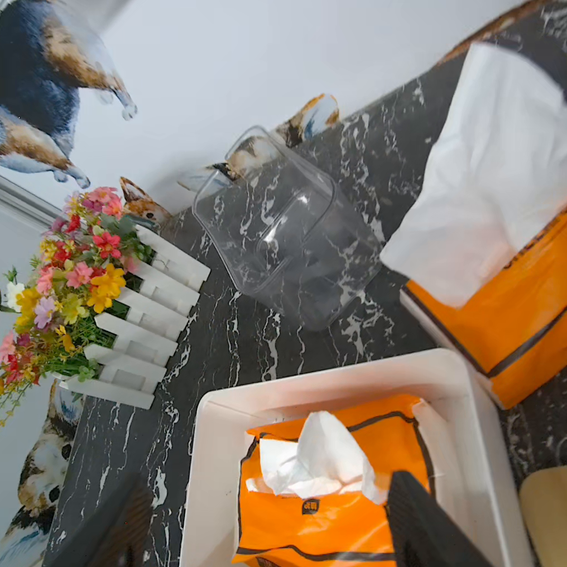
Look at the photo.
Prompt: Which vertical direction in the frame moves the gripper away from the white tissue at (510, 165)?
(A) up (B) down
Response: B

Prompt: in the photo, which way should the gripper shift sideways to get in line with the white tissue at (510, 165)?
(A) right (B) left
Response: A

